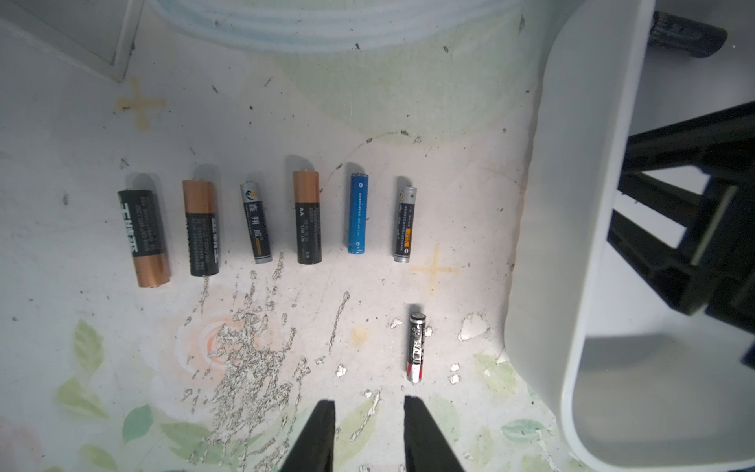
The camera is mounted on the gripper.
Should the TCP slide left or right to align with the adjacent Duracell at [197, 189]?
left
Lateral offset, tool tip to the dark blue battery (cm)? Leave out the unit. Count right as positive.
-0.8
Up or down in the image to point at the dark blue battery?
up
